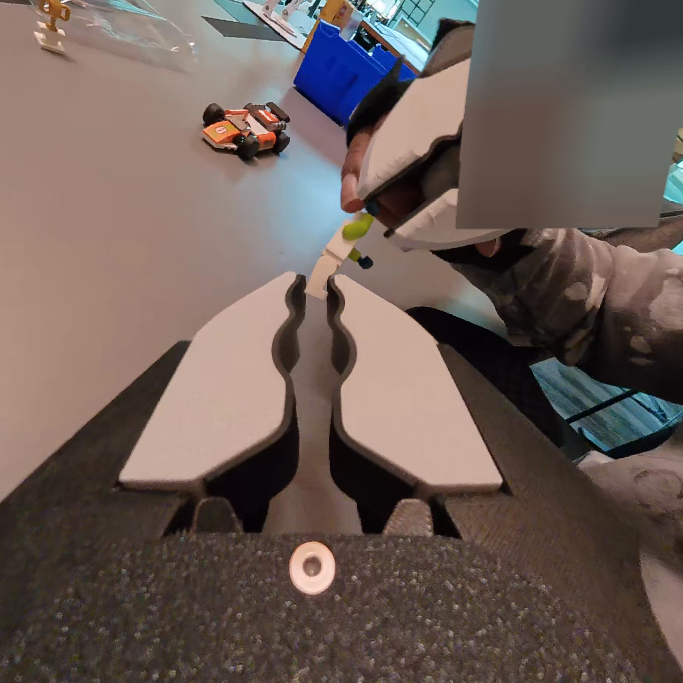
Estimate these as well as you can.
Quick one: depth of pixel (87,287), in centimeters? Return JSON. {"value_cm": 17}
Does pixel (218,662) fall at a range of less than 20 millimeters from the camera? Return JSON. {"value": false}
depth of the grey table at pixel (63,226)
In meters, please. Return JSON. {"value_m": 0.18}
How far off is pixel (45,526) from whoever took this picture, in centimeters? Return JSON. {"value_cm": 6}
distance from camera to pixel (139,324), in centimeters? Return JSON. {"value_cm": 18}
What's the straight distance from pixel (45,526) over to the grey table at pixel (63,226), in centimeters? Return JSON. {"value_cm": 18}
